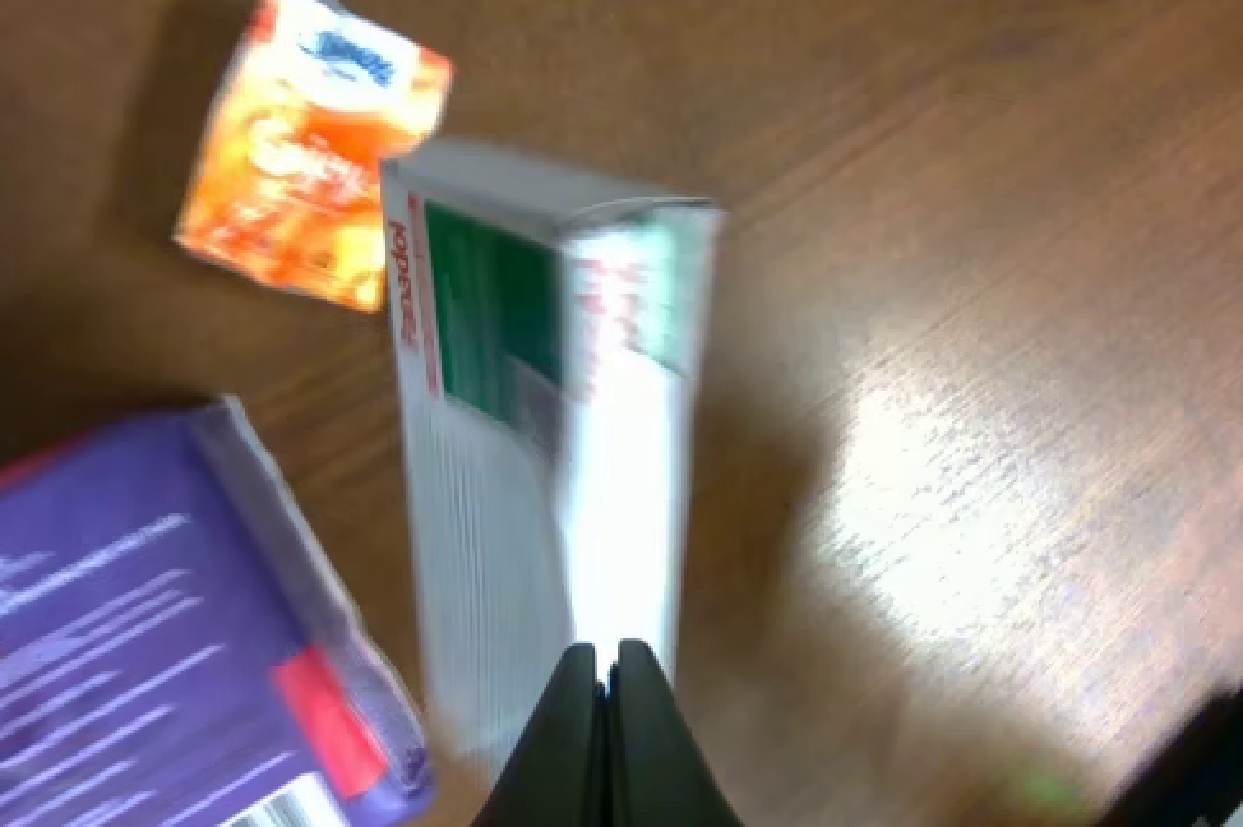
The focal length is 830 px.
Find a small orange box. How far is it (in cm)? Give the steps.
Location: (310, 149)
Edges: (271, 287), (356, 17)
Size in the image = √((356 - 271)² + (287 - 17)²) = 283 px
Actual size ≈ 7.5 cm
Depth = focal length · actual size / size in the image = 830 · 7.5 / 283 = 22.0 cm
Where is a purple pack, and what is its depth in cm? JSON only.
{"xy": [52, 672], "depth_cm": 17.3}
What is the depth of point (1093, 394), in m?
0.350
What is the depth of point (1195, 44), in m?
0.367
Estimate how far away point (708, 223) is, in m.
0.283
